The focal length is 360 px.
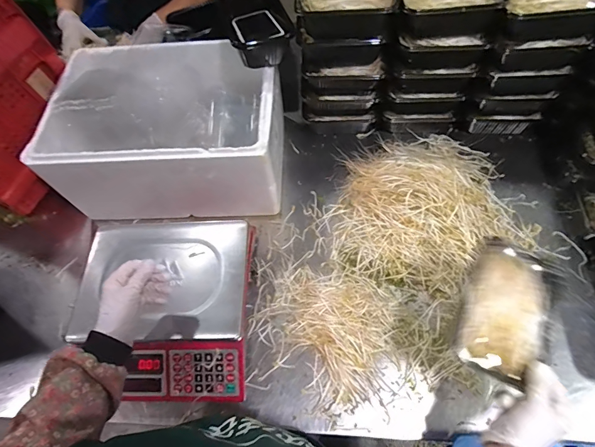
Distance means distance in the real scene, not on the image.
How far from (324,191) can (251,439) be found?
555 millimetres

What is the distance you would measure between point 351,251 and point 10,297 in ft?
2.33

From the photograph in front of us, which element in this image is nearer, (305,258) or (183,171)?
(183,171)

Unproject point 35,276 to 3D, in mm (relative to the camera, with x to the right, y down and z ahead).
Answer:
(-551, 112, 763)

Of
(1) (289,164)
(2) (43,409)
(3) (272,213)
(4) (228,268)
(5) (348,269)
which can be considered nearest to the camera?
(2) (43,409)

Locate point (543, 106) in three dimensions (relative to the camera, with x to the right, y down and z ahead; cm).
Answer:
(54.5, -26.0, 80.5)

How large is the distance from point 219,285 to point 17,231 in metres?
0.55

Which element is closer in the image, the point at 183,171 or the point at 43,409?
the point at 43,409

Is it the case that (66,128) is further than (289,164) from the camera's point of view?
No

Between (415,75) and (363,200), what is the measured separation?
28.6cm

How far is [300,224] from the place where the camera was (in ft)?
2.61

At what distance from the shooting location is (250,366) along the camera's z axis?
2.183ft

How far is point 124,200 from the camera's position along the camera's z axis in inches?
29.77

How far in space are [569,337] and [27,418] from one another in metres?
0.85

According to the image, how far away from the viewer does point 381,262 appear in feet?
2.39

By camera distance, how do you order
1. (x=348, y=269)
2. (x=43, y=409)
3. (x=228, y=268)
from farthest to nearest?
(x=348, y=269)
(x=228, y=268)
(x=43, y=409)

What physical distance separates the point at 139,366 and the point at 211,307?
15.6 cm

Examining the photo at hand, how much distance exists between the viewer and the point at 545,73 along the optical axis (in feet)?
2.42

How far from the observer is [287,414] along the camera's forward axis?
62.0 cm

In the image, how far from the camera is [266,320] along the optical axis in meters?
0.70

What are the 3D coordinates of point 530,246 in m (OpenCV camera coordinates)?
(0.473, 0.046, 0.736)

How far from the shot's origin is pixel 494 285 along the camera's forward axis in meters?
0.49

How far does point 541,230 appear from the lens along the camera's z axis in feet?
2.48
